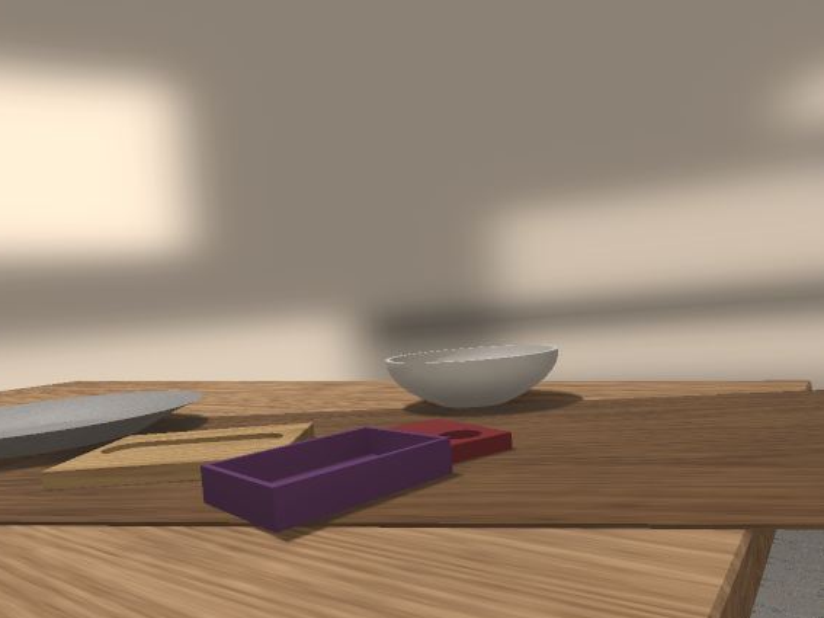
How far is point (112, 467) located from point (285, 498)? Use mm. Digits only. 156
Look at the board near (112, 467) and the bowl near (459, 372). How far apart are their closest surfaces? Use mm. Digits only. 96
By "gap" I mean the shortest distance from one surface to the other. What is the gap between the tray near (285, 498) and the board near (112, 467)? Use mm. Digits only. 15
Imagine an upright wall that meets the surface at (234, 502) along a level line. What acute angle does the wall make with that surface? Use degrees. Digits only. 0
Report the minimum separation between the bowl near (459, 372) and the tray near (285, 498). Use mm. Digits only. 129
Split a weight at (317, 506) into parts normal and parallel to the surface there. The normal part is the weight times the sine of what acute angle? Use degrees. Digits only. 0
